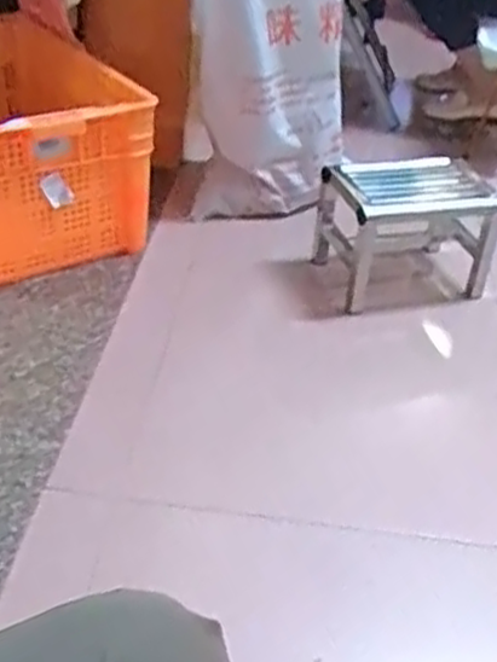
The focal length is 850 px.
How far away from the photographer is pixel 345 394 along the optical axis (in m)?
1.667

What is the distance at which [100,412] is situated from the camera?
4.204ft

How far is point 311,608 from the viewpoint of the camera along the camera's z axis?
41.34 inches

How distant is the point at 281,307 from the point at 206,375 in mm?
348

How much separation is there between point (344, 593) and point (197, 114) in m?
1.390

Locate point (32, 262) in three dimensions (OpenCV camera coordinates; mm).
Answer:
(-423, -134, 1678)

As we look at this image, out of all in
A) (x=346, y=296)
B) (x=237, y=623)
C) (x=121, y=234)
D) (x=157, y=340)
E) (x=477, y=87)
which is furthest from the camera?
(x=477, y=87)

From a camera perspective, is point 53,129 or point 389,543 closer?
point 389,543

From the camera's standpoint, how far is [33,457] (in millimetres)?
1214

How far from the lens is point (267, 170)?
1872 mm

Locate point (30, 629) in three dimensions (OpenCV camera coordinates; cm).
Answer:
(-12.0, 16.5, 47.2)

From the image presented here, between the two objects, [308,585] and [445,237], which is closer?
[308,585]

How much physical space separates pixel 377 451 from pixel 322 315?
1.290ft

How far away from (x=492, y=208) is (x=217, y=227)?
1.914ft

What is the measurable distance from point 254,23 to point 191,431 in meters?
0.897

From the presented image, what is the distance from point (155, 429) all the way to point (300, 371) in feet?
1.467

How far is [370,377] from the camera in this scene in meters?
1.672

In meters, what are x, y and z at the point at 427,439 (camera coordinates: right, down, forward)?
(0.286, 0.173, 1.338)

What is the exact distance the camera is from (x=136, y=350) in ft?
4.629

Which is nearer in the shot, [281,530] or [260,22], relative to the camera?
[281,530]

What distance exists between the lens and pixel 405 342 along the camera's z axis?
1.663 m

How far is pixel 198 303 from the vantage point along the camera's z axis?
1.576 m

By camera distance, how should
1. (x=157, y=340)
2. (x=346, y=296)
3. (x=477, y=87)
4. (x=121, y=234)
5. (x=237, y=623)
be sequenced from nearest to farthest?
(x=237, y=623), (x=157, y=340), (x=346, y=296), (x=121, y=234), (x=477, y=87)
